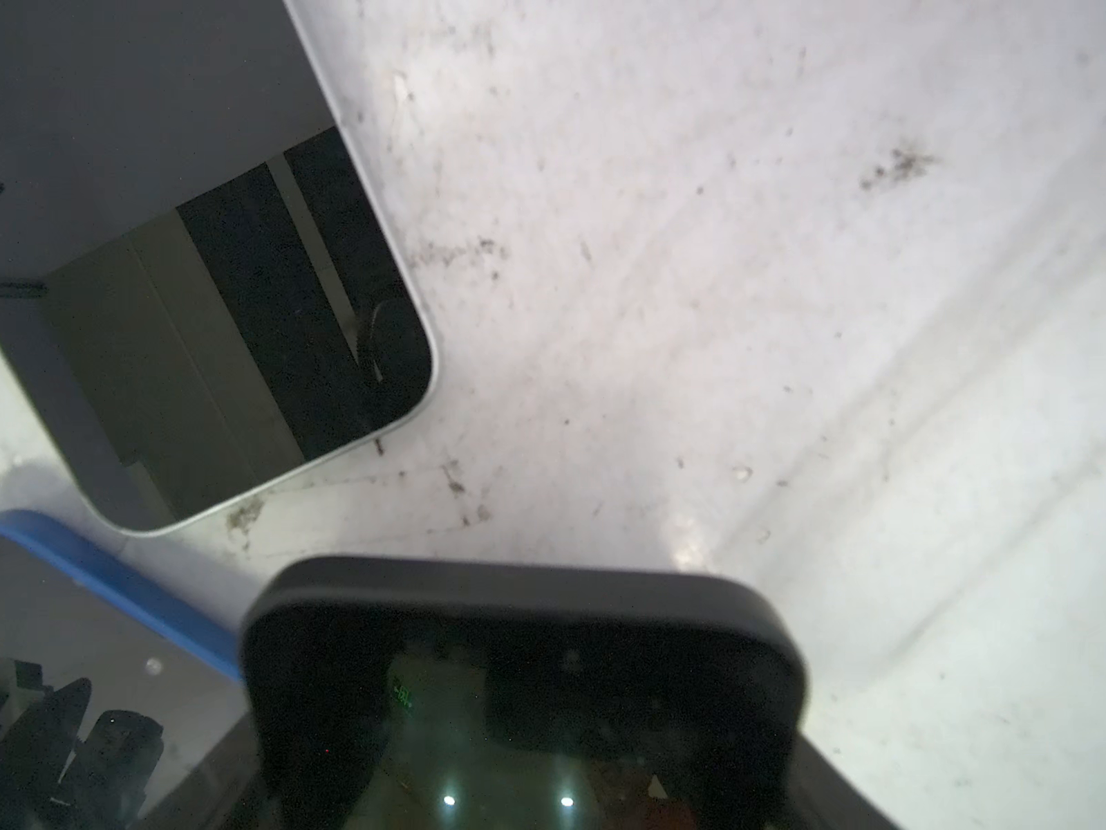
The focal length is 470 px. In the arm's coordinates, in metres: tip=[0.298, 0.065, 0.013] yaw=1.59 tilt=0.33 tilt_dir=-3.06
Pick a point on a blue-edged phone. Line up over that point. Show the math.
Blue-edged phone: pixel (30, 647)
Spot straight below the gripper: (508, 661)
Gap right in the picture ≈ -0.093 m
Gap up in the picture ≈ 0.007 m
Picture right, in the arm's axes = (cos(yaw), sin(yaw)) = (cos(1.59), sin(1.59)) = (-0.019, 1.000)
Picture up, in the arm's axes = (-sin(yaw), cos(yaw)) = (-1.000, -0.019)
Move = gap right × picture right + gap up × picture up = -0.093 × (-0.019, 1.000) + 0.007 × (-1.000, -0.019) = (-0.005, -0.093) m
Target = tip + move = (0.298, 0.065) + (-0.005, -0.093) = (0.293, -0.028) m
Distance to move = √((-0.005)² + (-0.093)²) = 0.093 m
Already lined up (within 0.02 m)? 0.093 ≥ 0.02, so no
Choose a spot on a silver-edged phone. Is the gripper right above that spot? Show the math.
Silver-edged phone: pixel (172, 251)
Spot straight below the gripper: (508, 661)
Gap right in the picture ≈ -0.060 m
Gap up in the picture ≈ 0.077 m
Picture right, in the arm's axes = (cos(yaw), sin(yaw)) = (cos(1.59), sin(1.59)) = (-0.019, 1.000)
Picture up, in the arm's axes = (-sin(yaw), cos(yaw)) = (-1.000, -0.019)
Move = gap right × picture right + gap up × picture up = -0.060 × (-0.019, 1.000) + 0.077 × (-1.000, -0.019) = (-0.076, -0.061) m
Target = tip + move = (0.298, 0.065) + (-0.076, -0.061) = (0.222, 0.004) m
Distance to move = √((-0.076)² + (-0.061)²) = 0.097 m
Lined up (within 0.02 m)? 0.097 ≥ 0.02, so no
